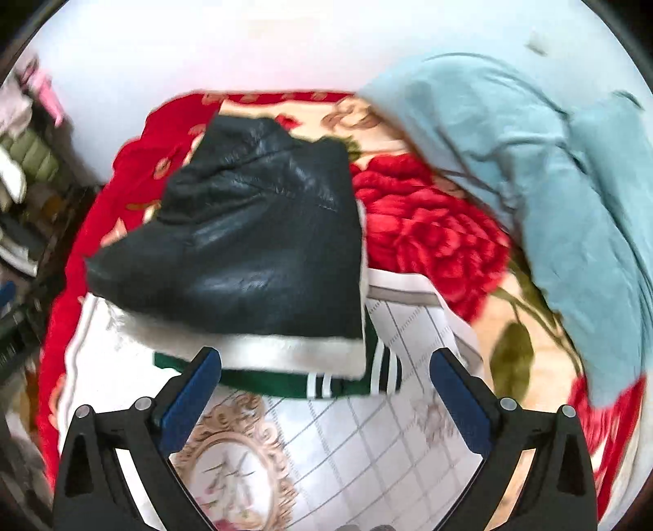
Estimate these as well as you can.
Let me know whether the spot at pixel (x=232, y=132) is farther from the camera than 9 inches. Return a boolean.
true
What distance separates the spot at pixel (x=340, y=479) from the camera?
12.3 inches
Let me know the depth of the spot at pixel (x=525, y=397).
13.3 inches
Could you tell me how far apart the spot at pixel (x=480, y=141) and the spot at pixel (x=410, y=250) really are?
10.8 inches
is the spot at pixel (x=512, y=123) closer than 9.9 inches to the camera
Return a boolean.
false
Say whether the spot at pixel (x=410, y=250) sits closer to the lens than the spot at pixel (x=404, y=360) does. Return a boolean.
false
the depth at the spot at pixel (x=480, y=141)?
14.9 inches
